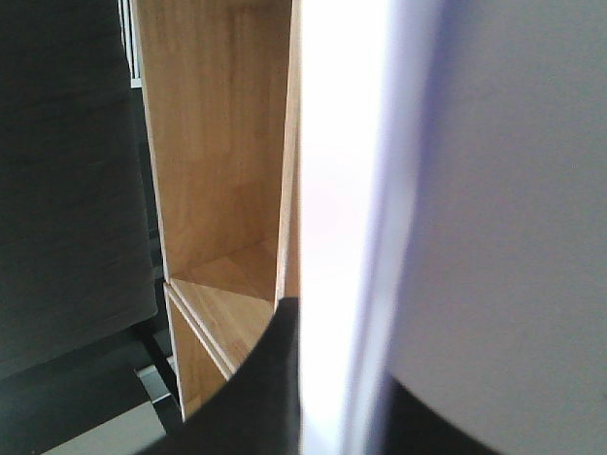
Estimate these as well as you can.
Prompt: Guess how far the plain white paper sheet @ 500,187 is from the lens. In cm, please. Format: JSON
Response: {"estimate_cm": 23.1}

Prompt: Estimate how far from the lens the point at 67,328 is. In cm, please. Format: JSON
Response: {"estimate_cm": 129.5}

Prompt: Distance from camera to the point at 139,195 minus distance to the point at 365,293: what is it (cm)? Format: JSON
Response: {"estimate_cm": 114.2}

Prompt: I want to know how far the point at 79,122 is from the camera. In cm, please. Format: JSON
Response: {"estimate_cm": 106.6}

Prompt: Give the depth of the point at 549,115 relative to the camera. In cm, please. Format: JSON
Response: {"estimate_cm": 20.3}

Prompt: Which has the larger depth value, the point at 49,108 or the point at 126,353? Format: JSON
Response: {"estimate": "point at 126,353"}

Prompt: How much is the distance from the point at 49,108 to the plain white paper sheet @ 500,187 (cm)? Format: JSON
Response: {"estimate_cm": 103.8}

Prompt: How far off is the point at 365,293 from the point at 549,115 (cm)? Format: JSON
Response: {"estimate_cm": 16.8}

